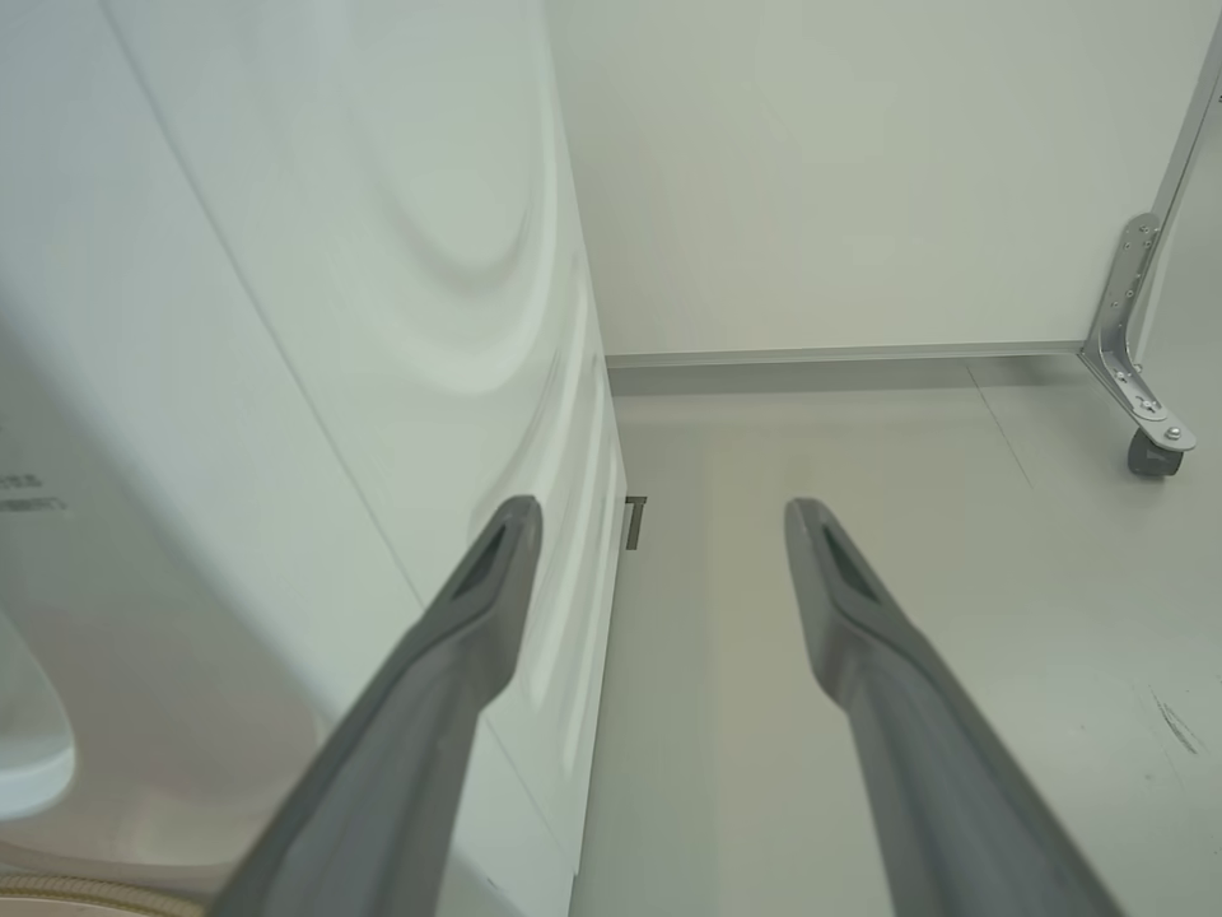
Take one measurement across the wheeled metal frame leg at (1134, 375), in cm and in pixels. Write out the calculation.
Real size ≈ 26.0 cm
Edge pixels: (1115, 254), (1151, 475)
Size in the image = √((1151 − 1115)² + (475 − 254)²) = 224 px
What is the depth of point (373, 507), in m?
0.202
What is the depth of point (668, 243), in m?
0.718
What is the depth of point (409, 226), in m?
0.237
